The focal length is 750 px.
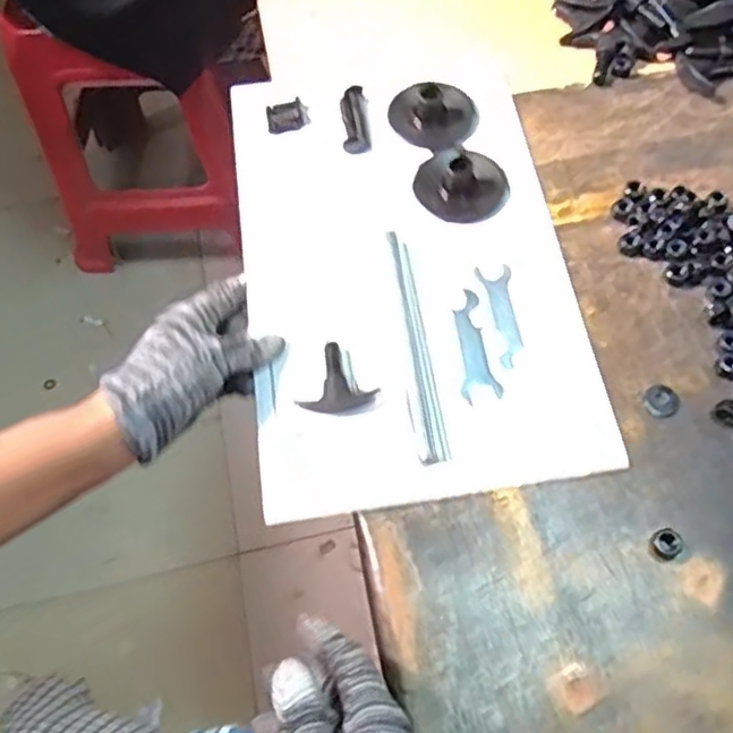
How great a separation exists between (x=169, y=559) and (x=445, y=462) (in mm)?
845

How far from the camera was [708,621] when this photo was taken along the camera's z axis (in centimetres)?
41.7

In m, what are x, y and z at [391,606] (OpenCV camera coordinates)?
(0.015, 0.138, 0.432)

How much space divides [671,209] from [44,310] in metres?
1.23

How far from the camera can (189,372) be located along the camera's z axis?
1.469 feet

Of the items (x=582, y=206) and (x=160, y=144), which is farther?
(x=160, y=144)

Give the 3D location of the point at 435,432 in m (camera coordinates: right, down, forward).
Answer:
(0.044, 0.041, 0.472)

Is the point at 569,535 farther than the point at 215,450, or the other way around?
the point at 215,450

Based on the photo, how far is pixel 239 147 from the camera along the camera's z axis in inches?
23.56

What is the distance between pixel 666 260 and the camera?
1.735ft

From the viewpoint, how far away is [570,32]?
2.121 ft

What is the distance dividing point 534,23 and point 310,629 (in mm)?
543

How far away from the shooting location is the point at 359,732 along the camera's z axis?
337 millimetres

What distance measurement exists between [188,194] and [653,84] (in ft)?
2.85

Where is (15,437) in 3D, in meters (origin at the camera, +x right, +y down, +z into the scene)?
(-0.193, 0.039, 0.428)

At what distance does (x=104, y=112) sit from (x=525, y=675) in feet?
4.68

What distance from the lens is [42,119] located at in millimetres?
1178

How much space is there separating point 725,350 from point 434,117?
0.28 meters

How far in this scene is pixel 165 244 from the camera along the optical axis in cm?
148.0

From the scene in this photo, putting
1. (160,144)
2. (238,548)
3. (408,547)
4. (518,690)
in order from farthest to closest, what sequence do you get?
(160,144)
(238,548)
(408,547)
(518,690)

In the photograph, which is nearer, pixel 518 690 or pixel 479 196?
pixel 518 690

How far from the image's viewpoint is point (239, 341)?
1.586 ft

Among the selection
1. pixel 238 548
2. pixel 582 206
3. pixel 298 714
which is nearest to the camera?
pixel 298 714
